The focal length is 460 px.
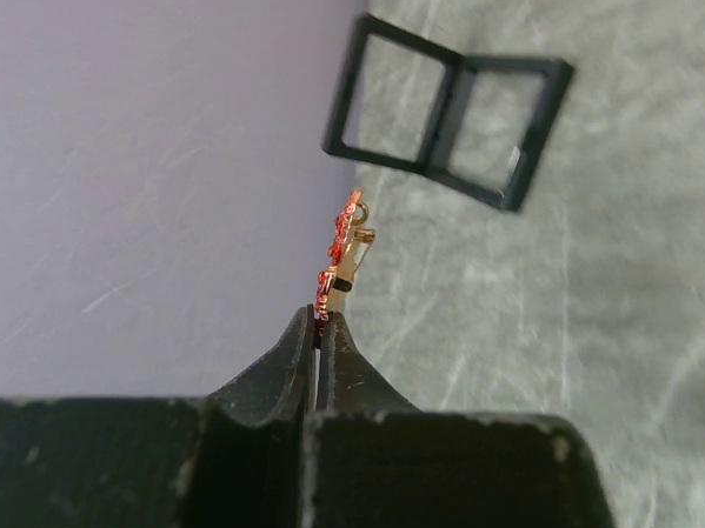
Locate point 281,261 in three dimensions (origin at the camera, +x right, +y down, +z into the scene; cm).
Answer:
(-5.7, -0.2, 37.1)

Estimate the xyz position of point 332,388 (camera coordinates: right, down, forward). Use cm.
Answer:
(-0.4, 2.2, 8.2)

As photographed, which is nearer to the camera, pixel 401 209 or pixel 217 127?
pixel 401 209

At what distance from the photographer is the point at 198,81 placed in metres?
0.34

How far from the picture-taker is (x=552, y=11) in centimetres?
21.5

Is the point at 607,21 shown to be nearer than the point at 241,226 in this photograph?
Yes

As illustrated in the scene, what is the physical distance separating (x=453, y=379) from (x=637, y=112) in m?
0.15

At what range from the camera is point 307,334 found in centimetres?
11.6

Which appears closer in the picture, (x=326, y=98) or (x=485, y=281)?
(x=485, y=281)

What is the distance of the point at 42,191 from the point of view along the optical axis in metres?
0.29

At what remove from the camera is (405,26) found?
0.32m

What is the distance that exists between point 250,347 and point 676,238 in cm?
28.6

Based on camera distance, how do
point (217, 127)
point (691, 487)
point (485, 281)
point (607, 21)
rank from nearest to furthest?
point (691, 487) → point (607, 21) → point (485, 281) → point (217, 127)

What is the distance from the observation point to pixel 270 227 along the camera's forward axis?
0.37 meters

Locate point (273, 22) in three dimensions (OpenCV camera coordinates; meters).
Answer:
(-0.063, -0.193, 0.365)

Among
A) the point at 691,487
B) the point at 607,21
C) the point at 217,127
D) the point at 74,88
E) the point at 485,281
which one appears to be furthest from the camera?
the point at 217,127

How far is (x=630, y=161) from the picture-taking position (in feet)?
0.58

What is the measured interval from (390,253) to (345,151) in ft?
0.30

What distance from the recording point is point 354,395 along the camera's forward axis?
0.08 metres

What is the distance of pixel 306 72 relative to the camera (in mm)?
380

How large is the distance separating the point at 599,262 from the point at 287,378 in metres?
0.15

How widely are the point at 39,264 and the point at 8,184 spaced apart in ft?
0.17
